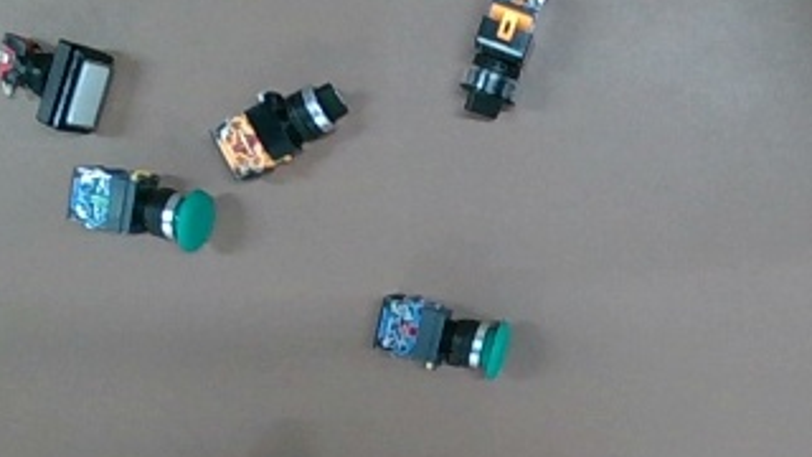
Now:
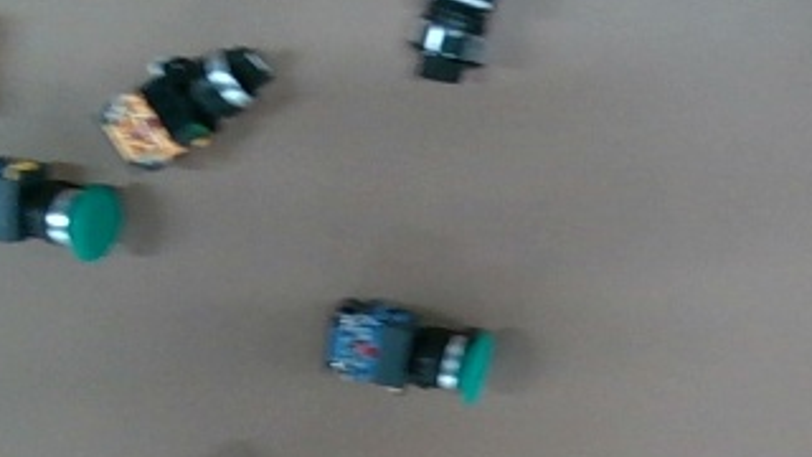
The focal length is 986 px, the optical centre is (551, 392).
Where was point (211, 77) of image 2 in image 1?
[305, 105]
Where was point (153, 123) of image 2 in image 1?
[254, 139]
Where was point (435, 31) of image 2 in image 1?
[483, 74]
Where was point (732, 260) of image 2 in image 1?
[706, 268]
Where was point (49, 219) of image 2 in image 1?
[160, 214]
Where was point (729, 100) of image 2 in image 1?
[703, 140]
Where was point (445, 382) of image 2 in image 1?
[472, 360]
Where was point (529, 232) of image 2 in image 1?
[543, 241]
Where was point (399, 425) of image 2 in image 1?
[428, 405]
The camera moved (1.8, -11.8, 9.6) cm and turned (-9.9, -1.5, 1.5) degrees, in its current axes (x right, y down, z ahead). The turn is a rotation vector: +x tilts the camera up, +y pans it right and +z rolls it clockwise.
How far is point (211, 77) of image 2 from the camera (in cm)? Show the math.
Match in image 1: (305, 105)
Lens distortion: small
Without the rotation = (305, 105) rotated by (9.9, 1.5, -1.5) degrees = (306, -82)
Shift in y = -82 - 77 = -159 px
Pixels from centre = -82 - 392 = -474 px
Depth = (focal length * move down - pixels from centre * move ahead) / shift = (986 * (-11.8) - (-474) * 9.6) / (-159) = (-11634.8 - (-4550.4)) / (-159) = -7084.4 / (-159) = 44.6 cm
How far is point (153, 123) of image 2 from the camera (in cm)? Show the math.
Match in image 1: (254, 139)
Lens distortion: small
Without the rotation = (254, 139) rotated by (9.9, 1.5, -1.5) degrees = (256, -42)
Shift in y = -42 - 123 = -165 px
Pixels from centre = -42 - 392 = -434 px
Depth = (focal length * move down - pixels from centre * move ahead) / shift = (986 * (-11.8) - (-434) * 9.6) / (-165) = (-11634.8 - (-4166.4)) / (-165) = -7468.4 / (-165) = 45.3 cm
